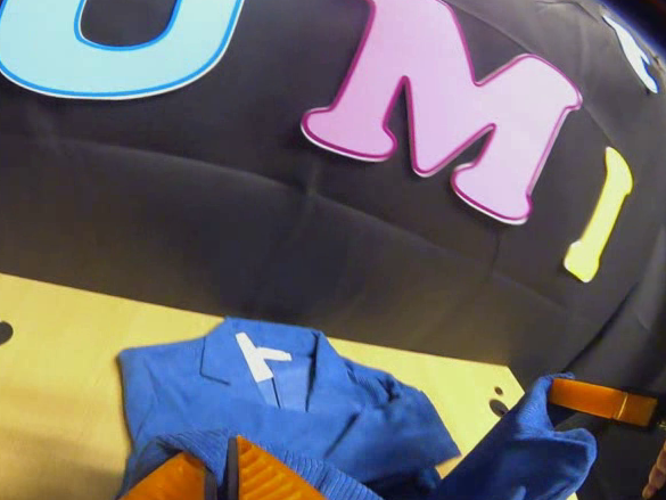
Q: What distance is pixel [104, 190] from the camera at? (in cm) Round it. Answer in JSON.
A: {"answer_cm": 40}
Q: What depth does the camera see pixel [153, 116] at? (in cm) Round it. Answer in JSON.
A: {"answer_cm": 36}
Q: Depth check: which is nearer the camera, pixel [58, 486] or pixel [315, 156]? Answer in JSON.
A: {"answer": "pixel [58, 486]"}
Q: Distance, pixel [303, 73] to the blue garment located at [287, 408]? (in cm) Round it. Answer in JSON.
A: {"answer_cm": 46}
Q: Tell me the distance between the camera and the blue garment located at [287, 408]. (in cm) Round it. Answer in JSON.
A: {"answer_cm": 42}
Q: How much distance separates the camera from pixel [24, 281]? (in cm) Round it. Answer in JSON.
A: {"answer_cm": 41}
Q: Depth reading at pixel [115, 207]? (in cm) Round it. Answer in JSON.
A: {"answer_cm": 41}
